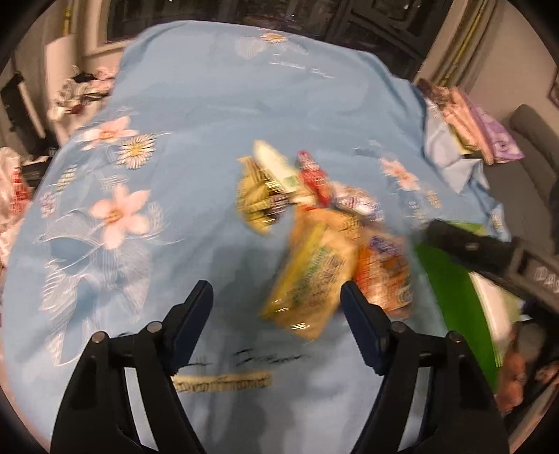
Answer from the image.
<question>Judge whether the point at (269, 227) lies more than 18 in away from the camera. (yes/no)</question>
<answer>No</answer>
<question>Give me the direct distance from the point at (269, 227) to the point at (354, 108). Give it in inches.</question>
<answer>18.2 in</answer>
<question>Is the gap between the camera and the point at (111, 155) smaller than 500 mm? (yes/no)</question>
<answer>Yes</answer>
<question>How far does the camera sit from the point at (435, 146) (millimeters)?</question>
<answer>542 mm</answer>
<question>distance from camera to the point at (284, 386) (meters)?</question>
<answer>0.139 m</answer>
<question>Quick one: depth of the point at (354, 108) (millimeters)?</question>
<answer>489 mm</answer>
